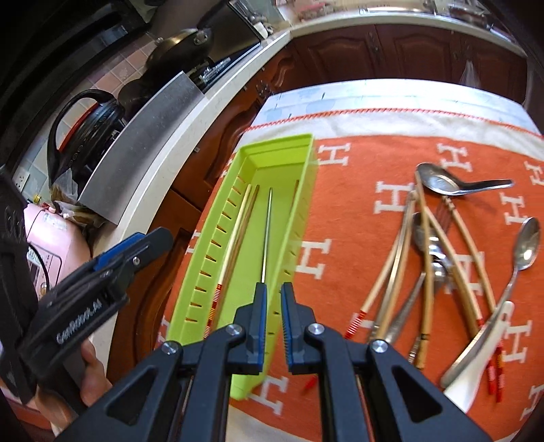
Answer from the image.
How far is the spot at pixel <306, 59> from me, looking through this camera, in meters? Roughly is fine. About 0.66 m
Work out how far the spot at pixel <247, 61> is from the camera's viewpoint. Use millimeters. About 427 mm
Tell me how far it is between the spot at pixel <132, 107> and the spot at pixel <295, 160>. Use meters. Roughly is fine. About 0.82 m
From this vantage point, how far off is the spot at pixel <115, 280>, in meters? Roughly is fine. About 0.08 m
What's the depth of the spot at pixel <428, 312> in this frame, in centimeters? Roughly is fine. About 13 cm
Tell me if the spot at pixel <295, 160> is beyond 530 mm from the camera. No
